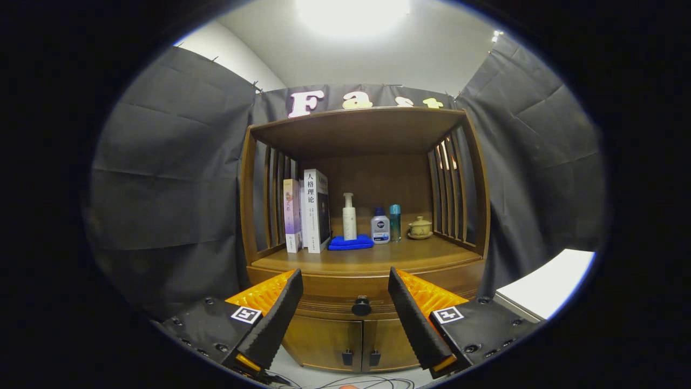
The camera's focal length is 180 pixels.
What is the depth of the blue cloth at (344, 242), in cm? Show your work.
Actual span ≈ 12.6 cm
Endpoints: (329, 244), (372, 240)
Span in pixels = sqrt((372 - 329)^2 + (244 - 240)^2) = 43 px
Distance from the camera = focal length * actual span / span in pixels = 180 * 12.6 / 43 = 52.7 cm
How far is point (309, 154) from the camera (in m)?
0.624
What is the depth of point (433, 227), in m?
0.618
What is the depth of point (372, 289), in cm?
30.6
